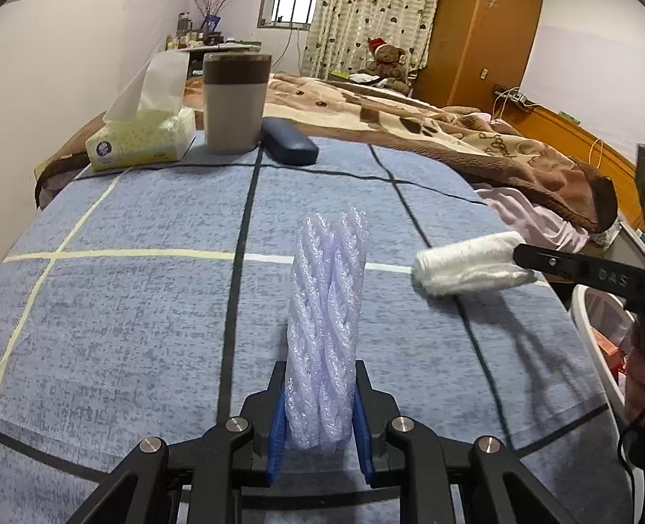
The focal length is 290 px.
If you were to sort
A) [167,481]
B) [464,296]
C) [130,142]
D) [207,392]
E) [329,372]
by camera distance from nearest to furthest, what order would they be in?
[167,481]
[329,372]
[207,392]
[464,296]
[130,142]

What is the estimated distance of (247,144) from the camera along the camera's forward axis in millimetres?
348

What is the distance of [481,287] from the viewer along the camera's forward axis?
0.638 feet

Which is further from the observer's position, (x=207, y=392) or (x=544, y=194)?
(x=544, y=194)

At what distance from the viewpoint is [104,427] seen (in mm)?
95

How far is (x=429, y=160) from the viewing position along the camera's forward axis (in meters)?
0.457

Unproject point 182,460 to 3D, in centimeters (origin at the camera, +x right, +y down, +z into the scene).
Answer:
(-3.8, 5.3, 5.8)

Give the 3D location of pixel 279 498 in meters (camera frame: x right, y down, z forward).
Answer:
(-0.019, 0.101, 0.093)

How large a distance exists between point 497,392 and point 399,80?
2.666m

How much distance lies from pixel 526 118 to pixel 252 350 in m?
2.179

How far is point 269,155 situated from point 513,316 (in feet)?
1.063

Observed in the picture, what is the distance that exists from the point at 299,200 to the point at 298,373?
20.2cm

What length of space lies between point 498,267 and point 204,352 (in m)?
0.212

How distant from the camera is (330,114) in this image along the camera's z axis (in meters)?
0.788

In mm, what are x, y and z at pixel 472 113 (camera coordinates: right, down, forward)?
(970, -1005, 1529)

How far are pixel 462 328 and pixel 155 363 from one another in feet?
0.660

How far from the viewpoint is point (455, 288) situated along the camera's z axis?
0.649 ft

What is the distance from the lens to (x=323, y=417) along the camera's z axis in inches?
3.38

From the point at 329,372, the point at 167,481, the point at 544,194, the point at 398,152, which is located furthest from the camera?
the point at 544,194

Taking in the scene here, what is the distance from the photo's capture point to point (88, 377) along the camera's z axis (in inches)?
4.37

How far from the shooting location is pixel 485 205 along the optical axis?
36.5 centimetres

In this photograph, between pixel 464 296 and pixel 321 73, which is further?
pixel 321 73
